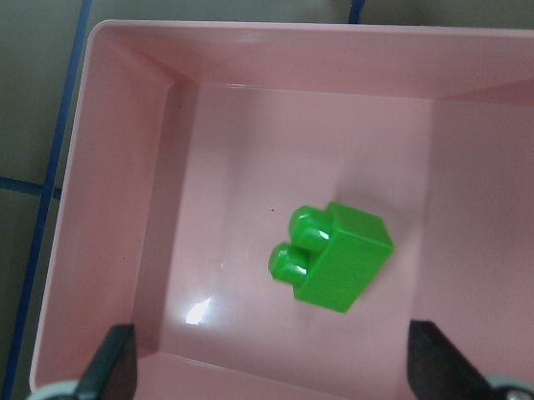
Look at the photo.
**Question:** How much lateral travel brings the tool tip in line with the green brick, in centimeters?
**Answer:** The horizontal offset in the image from the tool tip to the green brick is 5.4 centimetres right.

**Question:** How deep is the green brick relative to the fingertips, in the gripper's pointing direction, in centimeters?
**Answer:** The approach depth from the fingertips to the green brick is about 12.0 centimetres.

